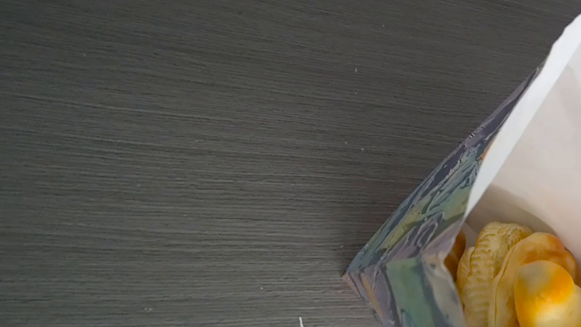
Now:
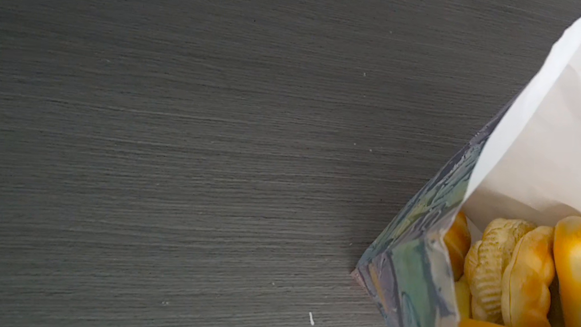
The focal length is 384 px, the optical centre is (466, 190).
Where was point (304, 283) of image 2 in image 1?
[293, 287]
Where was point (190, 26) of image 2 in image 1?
[171, 17]
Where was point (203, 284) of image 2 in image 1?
[188, 289]
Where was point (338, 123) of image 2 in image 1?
[328, 121]
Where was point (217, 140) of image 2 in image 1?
[202, 138]
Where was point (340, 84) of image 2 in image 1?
[330, 80]
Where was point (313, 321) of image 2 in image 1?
[303, 326]
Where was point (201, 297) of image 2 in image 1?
[186, 303]
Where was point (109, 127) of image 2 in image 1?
[86, 126]
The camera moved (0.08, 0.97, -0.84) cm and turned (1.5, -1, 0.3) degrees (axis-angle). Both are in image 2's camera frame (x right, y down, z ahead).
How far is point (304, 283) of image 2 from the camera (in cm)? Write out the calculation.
Match in image 1: (293, 287)
Lens distortion: small, but non-square pixels can throw off triangulation
Depth ~ 31.0 cm
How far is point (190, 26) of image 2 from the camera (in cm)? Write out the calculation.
Match in image 1: (171, 17)
Lens distortion: small, but non-square pixels can throw off triangulation
Depth ~ 32.7 cm
